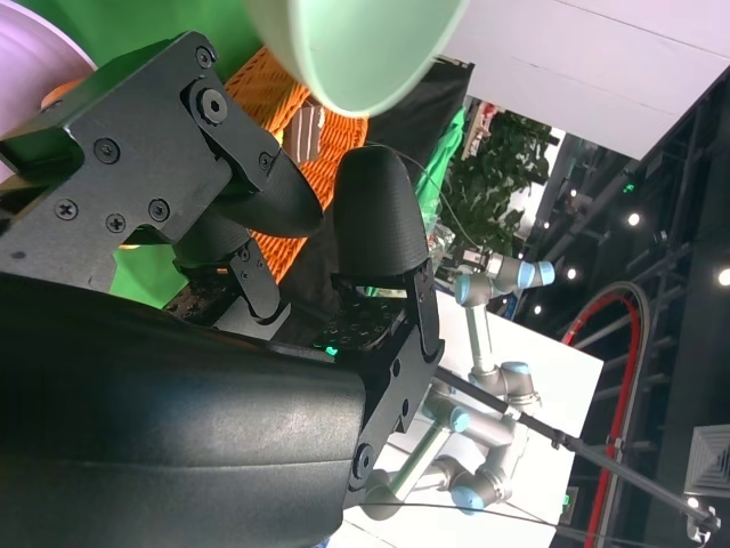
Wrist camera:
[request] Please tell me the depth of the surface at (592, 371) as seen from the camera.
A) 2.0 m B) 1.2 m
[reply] A)
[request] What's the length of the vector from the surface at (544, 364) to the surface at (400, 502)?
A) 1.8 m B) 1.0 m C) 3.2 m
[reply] B)
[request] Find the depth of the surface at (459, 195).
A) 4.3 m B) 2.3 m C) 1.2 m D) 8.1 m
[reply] A)
